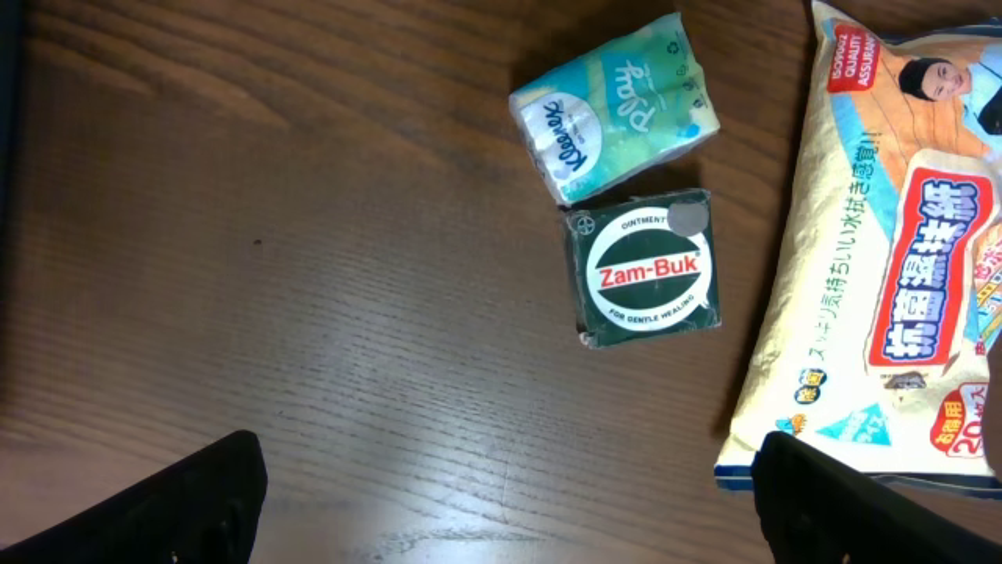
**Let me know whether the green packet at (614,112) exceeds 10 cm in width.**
nope

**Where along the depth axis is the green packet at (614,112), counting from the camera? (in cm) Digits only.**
20.3

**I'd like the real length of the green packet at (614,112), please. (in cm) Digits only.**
7.6

